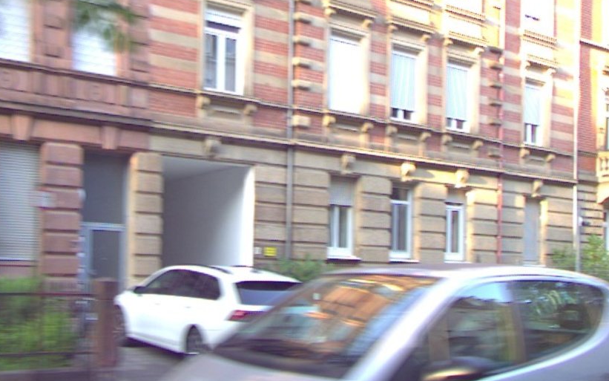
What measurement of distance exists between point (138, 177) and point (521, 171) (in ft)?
42.8

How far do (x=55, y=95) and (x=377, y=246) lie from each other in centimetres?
941

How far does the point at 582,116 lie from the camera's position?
26.4 metres

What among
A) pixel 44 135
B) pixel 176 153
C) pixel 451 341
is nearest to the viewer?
pixel 451 341

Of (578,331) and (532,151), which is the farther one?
(532,151)

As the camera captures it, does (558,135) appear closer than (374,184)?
No

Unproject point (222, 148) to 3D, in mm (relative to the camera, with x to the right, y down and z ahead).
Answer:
(-1950, -946, 17353)

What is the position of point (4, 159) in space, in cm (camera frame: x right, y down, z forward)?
(-613, -64, 1447)

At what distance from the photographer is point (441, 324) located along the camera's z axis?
4.01 metres

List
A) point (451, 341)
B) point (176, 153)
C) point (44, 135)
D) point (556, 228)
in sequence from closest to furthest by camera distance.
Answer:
1. point (451, 341)
2. point (44, 135)
3. point (176, 153)
4. point (556, 228)

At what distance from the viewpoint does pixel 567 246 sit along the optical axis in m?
25.1

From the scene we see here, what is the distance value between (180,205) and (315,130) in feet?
15.4

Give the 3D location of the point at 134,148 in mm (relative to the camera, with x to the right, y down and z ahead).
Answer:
(-3772, -896, 16022)

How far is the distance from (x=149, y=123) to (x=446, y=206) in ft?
33.2

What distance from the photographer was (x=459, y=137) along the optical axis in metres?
22.4

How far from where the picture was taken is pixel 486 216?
903 inches

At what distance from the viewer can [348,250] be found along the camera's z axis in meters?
19.7

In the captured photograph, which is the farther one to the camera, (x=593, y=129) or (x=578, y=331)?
(x=593, y=129)

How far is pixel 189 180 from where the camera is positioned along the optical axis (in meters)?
20.6

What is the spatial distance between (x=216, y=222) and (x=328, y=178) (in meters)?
3.15

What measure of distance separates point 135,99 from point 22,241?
3922 millimetres

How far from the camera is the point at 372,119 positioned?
20.3 metres

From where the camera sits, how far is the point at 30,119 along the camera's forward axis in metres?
14.5
